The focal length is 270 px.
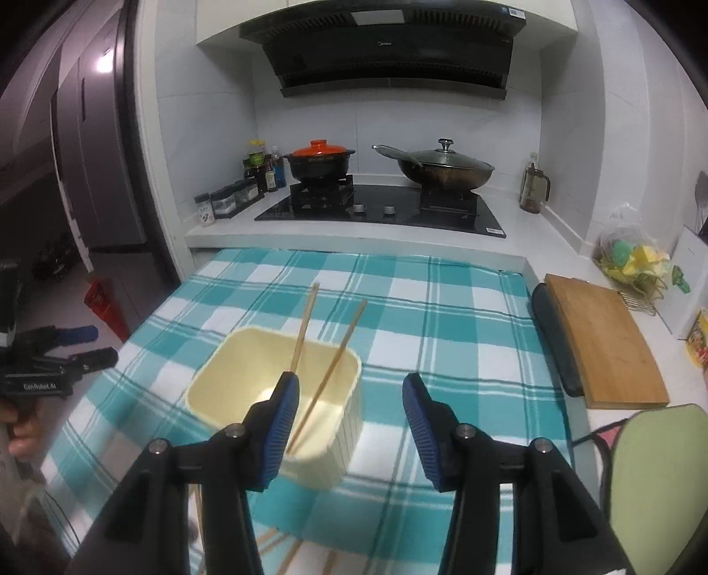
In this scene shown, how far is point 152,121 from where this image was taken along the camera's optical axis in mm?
508

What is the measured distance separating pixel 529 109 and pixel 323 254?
1026 mm

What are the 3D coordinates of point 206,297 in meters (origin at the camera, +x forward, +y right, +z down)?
(0.578, -0.335, -0.019)

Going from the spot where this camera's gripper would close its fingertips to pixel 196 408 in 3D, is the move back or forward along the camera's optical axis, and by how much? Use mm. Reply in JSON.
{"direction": "forward", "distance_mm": 106}

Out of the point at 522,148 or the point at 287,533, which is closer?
the point at 287,533

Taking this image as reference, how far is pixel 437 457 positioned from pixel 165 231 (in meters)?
0.942

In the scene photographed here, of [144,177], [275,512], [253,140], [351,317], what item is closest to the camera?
[275,512]

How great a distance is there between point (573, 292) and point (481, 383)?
0.278 m

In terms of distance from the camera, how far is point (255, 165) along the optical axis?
1008 mm

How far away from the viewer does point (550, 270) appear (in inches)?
19.67

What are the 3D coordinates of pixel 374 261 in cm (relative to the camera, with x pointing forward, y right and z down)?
(64.6, 6.0, -10.7)

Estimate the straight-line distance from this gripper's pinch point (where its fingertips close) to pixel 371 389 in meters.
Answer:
0.261

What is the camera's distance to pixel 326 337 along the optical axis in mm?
460

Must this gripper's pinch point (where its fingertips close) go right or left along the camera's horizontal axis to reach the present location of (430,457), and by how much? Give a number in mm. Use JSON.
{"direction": "right", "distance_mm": 25}

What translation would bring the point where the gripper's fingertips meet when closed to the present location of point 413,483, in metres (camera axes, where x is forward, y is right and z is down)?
(0.133, 0.074, 0.170)

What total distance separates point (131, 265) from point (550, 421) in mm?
1433

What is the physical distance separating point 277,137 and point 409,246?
35.36 inches

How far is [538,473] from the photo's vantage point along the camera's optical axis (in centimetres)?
5.2

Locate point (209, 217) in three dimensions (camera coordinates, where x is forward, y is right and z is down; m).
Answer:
(0.802, -0.477, -0.299)

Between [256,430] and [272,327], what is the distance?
1.388 feet

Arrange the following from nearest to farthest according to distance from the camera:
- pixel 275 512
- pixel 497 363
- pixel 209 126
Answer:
pixel 275 512 → pixel 497 363 → pixel 209 126

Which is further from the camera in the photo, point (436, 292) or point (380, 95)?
point (380, 95)

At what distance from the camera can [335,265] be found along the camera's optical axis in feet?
2.106

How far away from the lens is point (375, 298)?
0.540m

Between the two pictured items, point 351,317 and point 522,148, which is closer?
point 351,317

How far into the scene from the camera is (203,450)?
67mm

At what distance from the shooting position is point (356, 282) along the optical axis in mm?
588
